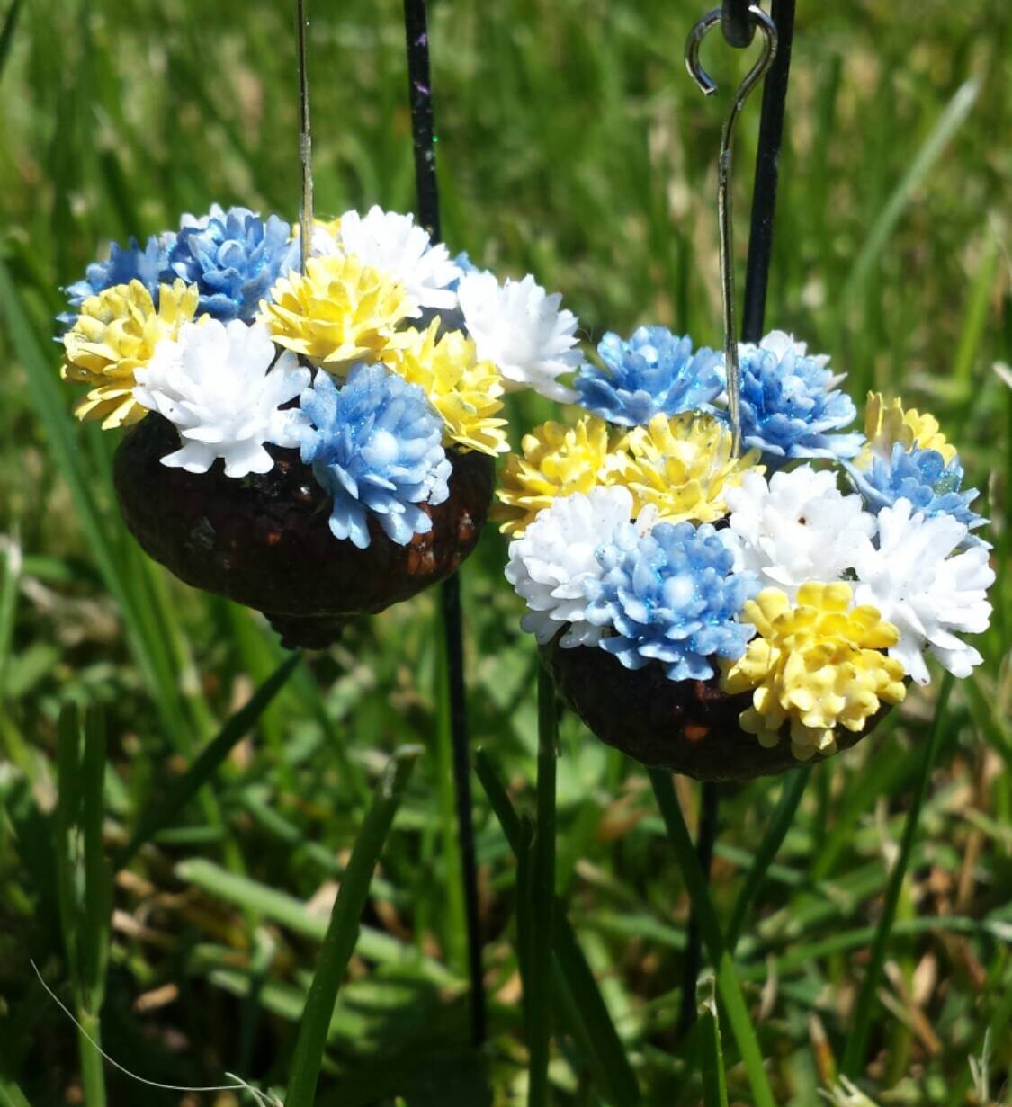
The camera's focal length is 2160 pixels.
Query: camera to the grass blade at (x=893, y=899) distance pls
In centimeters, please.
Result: I'd estimate 18.2 centimeters.
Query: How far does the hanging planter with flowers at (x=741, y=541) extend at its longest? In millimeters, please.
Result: It measures roughly 52 millimeters.
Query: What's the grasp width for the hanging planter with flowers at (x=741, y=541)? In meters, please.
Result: Something like 0.033 meters.
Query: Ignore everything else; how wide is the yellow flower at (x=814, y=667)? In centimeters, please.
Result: Best guess: 1.2 centimeters.
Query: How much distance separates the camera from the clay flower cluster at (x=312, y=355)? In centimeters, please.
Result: 15.3 centimeters.
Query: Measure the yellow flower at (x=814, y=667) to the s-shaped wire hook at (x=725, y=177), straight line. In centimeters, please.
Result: Around 3.8 centimeters, point to point.
